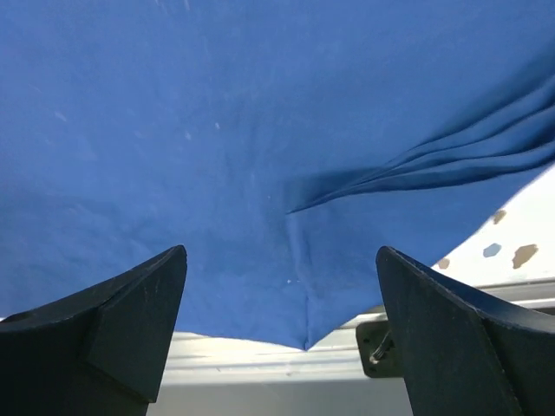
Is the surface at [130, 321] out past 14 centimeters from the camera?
No

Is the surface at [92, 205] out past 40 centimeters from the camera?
No

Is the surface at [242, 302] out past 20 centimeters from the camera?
Yes

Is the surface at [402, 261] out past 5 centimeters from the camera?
Yes

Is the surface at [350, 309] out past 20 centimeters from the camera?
Yes

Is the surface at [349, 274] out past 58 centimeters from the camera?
No

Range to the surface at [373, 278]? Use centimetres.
About 30.4 centimeters

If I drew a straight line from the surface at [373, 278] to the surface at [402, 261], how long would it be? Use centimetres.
About 19.3 centimeters

